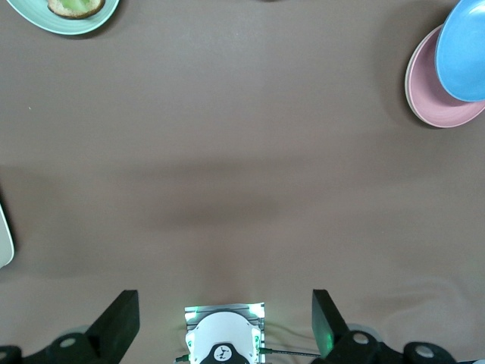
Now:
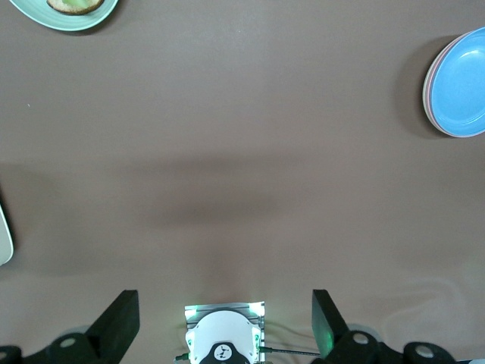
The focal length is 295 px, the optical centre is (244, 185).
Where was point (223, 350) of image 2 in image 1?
[223, 351]
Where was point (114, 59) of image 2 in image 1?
[113, 62]
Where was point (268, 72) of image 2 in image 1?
[266, 74]
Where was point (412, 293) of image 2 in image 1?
[412, 293]
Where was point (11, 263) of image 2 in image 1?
[12, 265]
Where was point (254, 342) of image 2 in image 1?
[254, 343]
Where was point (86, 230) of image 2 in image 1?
[86, 231]
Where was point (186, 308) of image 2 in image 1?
[186, 309]
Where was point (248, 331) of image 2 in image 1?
[248, 332]
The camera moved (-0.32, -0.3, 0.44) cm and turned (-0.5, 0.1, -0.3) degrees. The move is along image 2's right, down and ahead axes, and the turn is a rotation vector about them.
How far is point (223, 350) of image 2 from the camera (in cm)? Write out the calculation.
Match in image 1: (223, 351)
Lens distortion: small
Without the rotation = (223, 351) rotated by (0.5, -0.1, 0.3) degrees = (222, 348)
Parallax in y = 348 - 350 = -2 px, too small to triangulate
Depth by eye ≈ 62.0 cm
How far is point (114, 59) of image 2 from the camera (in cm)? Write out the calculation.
Match in image 1: (113, 62)
Lens distortion: small
Without the rotation = (113, 62) rotated by (0.5, -0.1, 0.3) degrees = (113, 58)
Parallax in x = 113 - 114 = -1 px, too small to triangulate
Depth by eye ≈ 52.0 cm
